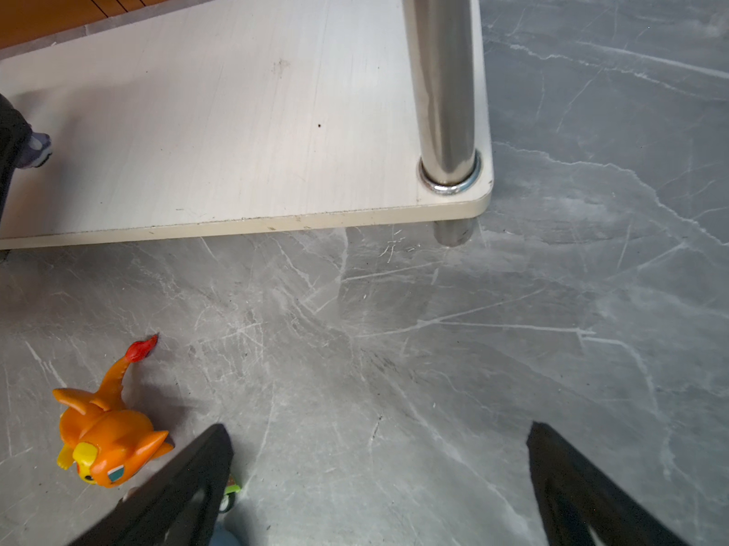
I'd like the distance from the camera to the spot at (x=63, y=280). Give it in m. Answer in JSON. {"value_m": 0.302}
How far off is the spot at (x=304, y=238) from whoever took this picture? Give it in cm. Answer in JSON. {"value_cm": 24.2}
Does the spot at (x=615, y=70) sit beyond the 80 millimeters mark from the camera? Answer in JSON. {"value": true}
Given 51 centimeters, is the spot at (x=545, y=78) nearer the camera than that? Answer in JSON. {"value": true}
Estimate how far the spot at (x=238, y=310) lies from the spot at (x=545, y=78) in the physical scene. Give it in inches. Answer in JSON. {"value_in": 11.3}
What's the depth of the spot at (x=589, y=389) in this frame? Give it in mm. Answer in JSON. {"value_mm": 162}
